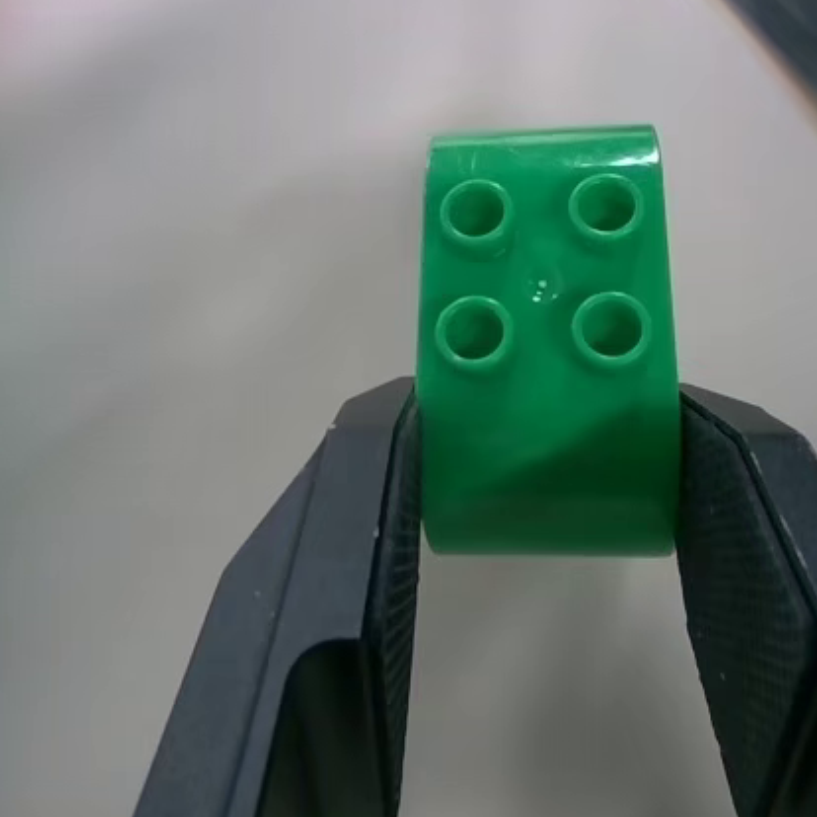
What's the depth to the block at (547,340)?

3.5 in

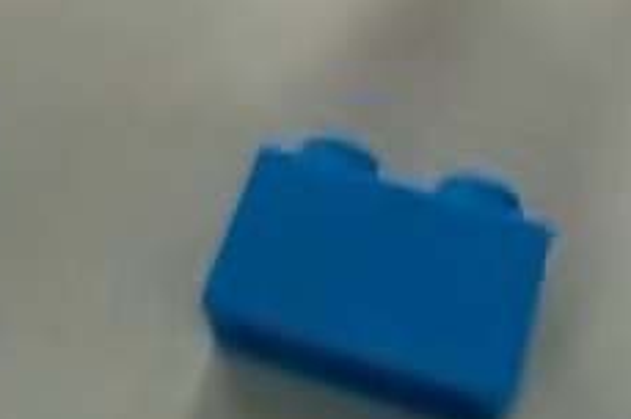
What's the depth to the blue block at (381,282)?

4.4 in

